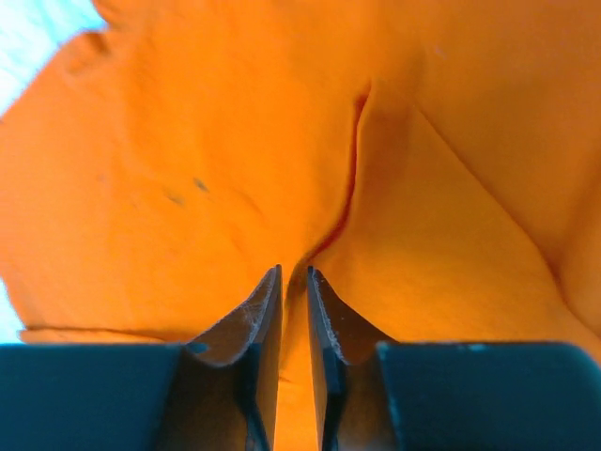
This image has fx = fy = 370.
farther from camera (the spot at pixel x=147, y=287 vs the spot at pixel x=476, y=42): The spot at pixel x=147, y=287.
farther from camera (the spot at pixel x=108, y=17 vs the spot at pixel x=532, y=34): The spot at pixel x=108, y=17.
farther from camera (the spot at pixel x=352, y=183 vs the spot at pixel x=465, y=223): The spot at pixel x=352, y=183.
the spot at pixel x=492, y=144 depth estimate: 0.12m.
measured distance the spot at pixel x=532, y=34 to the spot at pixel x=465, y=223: 0.06m.
